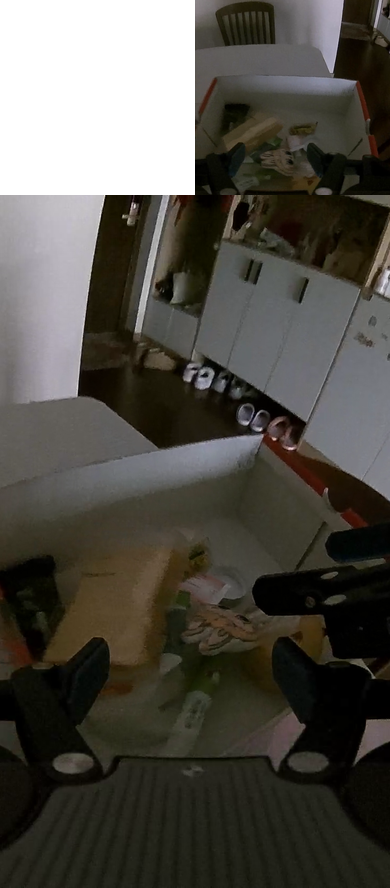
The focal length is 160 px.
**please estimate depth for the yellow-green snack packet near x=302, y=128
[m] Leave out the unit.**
0.322

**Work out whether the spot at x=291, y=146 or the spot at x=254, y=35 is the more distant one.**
spot at x=254, y=35

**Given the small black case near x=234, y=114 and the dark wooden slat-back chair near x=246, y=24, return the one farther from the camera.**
dark wooden slat-back chair

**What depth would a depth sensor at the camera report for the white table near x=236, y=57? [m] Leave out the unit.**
0.531

